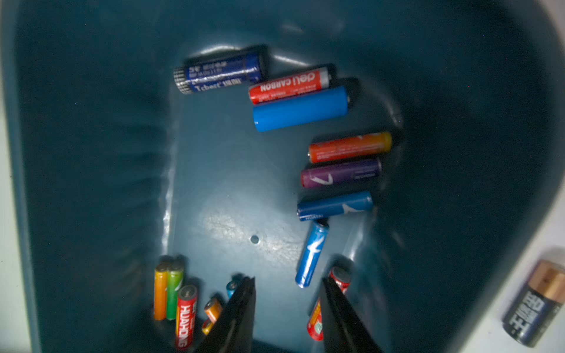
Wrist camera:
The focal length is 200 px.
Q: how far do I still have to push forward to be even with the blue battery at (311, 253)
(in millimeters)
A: 29
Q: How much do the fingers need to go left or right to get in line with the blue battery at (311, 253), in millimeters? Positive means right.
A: 17
